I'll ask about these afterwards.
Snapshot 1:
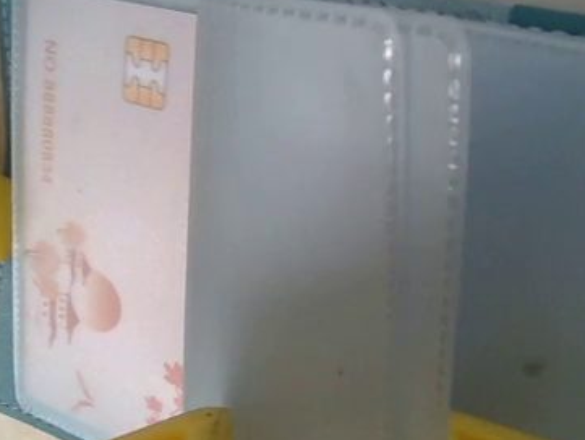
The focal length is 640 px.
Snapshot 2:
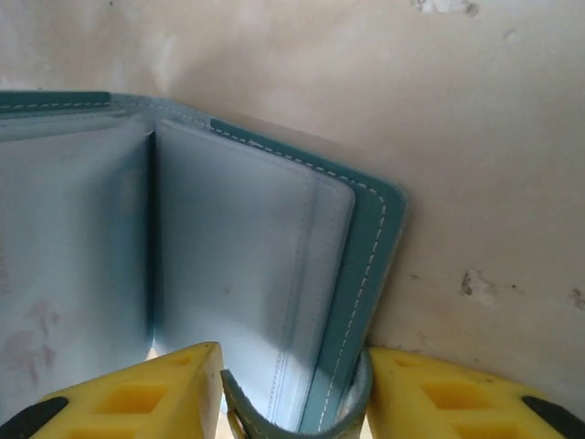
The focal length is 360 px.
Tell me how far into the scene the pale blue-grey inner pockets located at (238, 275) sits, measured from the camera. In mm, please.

roughly 103mm

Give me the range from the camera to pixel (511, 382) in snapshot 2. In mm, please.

roughly 68mm

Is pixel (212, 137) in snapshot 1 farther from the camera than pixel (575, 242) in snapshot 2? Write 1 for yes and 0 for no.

1

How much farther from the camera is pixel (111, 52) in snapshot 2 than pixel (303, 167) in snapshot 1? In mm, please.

40mm

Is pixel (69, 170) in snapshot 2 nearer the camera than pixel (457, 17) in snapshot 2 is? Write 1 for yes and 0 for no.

0

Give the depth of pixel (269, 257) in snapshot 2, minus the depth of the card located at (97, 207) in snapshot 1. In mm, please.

-28mm

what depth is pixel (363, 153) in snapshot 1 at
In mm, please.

roughly 79mm

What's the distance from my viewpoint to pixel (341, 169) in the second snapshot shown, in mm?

roughly 79mm

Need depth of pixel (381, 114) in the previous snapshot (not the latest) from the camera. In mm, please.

roughly 77mm

